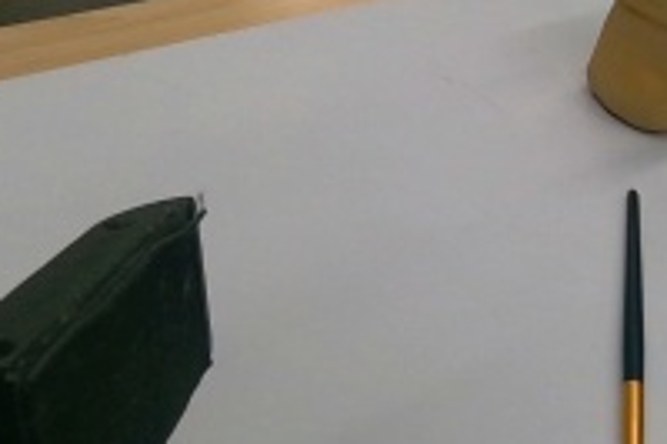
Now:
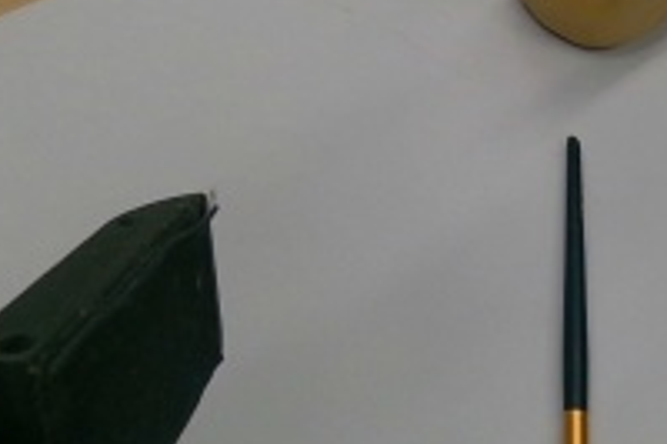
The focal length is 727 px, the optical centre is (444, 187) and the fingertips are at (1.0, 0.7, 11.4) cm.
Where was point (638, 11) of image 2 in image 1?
out of view
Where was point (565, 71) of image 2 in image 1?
[625, 146]
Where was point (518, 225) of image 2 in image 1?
[584, 248]
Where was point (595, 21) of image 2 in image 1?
[655, 107]
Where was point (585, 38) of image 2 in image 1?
[644, 122]
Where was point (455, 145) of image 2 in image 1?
[532, 185]
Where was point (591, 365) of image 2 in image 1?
[647, 354]
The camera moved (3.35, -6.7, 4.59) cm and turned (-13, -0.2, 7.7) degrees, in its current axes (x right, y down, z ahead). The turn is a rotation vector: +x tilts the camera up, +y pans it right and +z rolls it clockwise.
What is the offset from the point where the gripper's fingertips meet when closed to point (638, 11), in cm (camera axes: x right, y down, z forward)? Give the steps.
In image 1: out of view, so can't triangulate
Estimated depth ~ 29.8 cm
Right of the camera = (x - centre x) * depth / focal length = (638 - 444) * 29.8 / 727 = 8.0 cm
Down from the camera = (y - centre y) * depth / focal length = (11 - 187) * 29.8 / 727 = -7.2 cm
From the fingertips = (right, down, depth) - fingertips = (8.0, -7.2, 29.8) - (1.0, 0.7, 11.4) = (7.0, -7.9, 18.4) cm
Between the fingers? no
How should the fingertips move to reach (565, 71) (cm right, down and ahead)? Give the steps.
In image 1: (625, 146)
Lens distortion: small
With the camera's turn undone = (625, 146) rotated by (13, 0.2, -7.7) degrees = (617, -50)
Shift in y = -50 - 71 = -121 px
Pixels from centre = -50 - 187 = -237 px
Depth = (focal length * move down - pixels from centre * move ahead) / shift = (727 * (-6.7) - (-237) * 4.59) / (-121) = (-4870.9 - (-1087.83)) / (-121) = -3783.07 / (-121) = 31.3 cm
Right of the camera = (x - centre x) * depth / focal length = (565 - 444) * 31.3 / 727 = 5.2 cm
Down from the camera = (y - centre y) * depth / focal length = (71 - 187) * 31.3 / 727 = -5.0 cm
From the fingertips = (right, down, depth) - fingertips = (5.2, -5.0, 31.3) - (1.0, 0.7, 11.4) = (4.2, -5.7, 19.9) cm
Between the fingers? no
